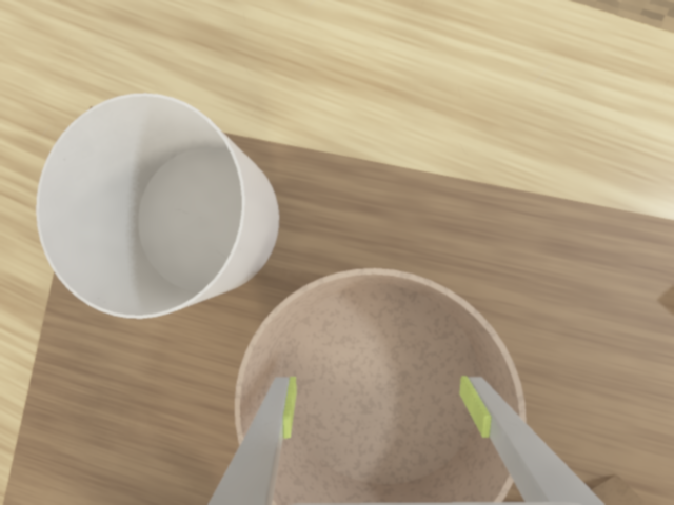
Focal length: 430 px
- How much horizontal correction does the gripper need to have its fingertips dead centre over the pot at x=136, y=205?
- Approx. 13.9 centimetres.
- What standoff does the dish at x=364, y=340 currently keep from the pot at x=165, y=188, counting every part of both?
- Approx. 2.8 centimetres.
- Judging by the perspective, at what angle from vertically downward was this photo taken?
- Approx. 8°.
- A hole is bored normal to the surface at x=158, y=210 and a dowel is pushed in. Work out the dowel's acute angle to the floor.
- Approx. 90°.
